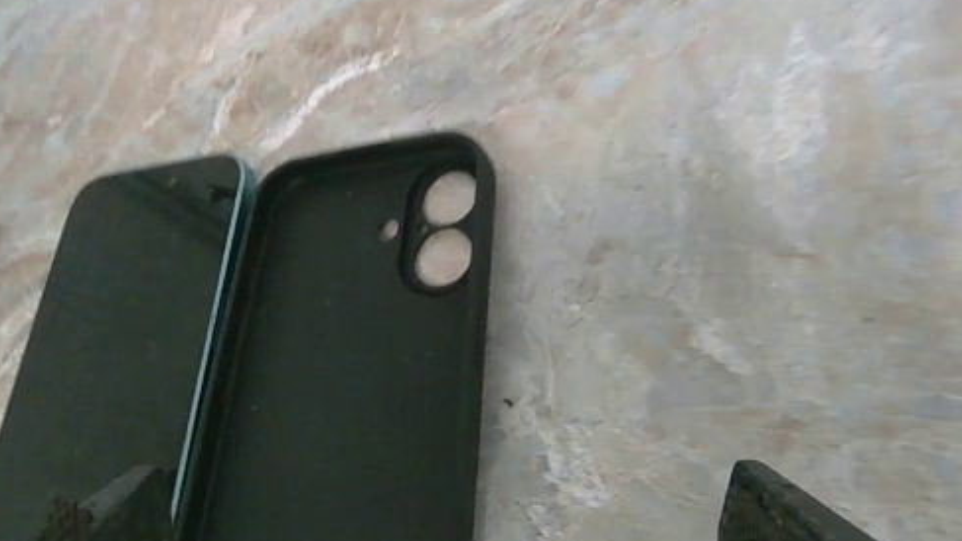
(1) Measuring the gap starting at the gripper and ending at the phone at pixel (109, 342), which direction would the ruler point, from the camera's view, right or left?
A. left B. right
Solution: A. left
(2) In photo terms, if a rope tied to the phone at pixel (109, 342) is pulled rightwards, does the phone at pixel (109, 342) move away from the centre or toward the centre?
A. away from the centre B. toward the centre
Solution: B. toward the centre
